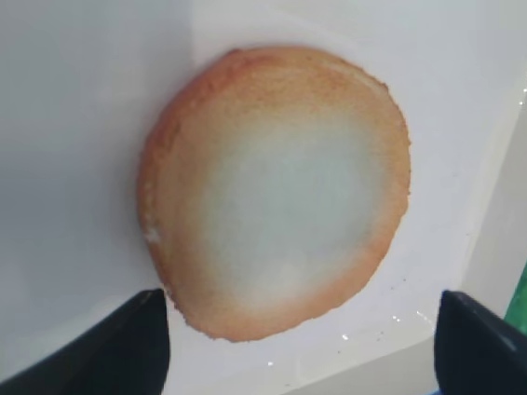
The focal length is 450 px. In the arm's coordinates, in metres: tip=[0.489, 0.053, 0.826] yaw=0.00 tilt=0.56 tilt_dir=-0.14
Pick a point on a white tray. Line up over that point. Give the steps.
White tray: pixel (91, 70)
Spot straight below the gripper: (253, 257)
Error right in the picture ≈ -0.035 m
Error up in the picture ≈ 0.059 m
Picture right, in the arm's axes = (cos(yaw), sin(yaw)) = (cos(0.00), sin(0.00)) = (1.000, 0.000)
Picture up, in the arm's axes = (-sin(yaw), cos(yaw)) = (0.000, 1.000)
Move = error right × picture right + error up × picture up = -0.035 × (1.000, 0.000) + 0.059 × (0.000, 1.000) = (-0.035, 0.059) m
New position = tip + move = (0.489, 0.053) + (-0.035, 0.059) = (0.454, 0.112) m
Length of the move = √((-0.035)² + 0.059²) = 0.069 m
Lined up to begin with (within 0.02 m)? 0.069 ≥ 0.02, so no
